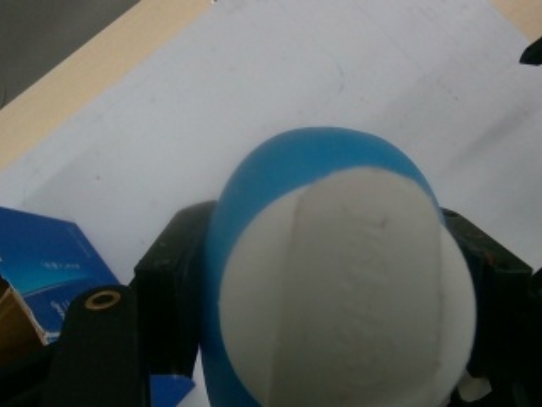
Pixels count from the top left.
<question>distance from camera to the surface at (182, 202)? Tell me briefly.</question>
<answer>Estimated at 44.7 cm.</answer>
<question>What's the distance to the bottle at pixel (317, 255) from the camera position? Tell me briefly.</question>
<answer>Close to 5.8 cm.</answer>
<question>how far away is the surface at (351, 85) from the camera in this shot
Tell me briefly.</question>
<answer>Depth: 44.9 cm.</answer>
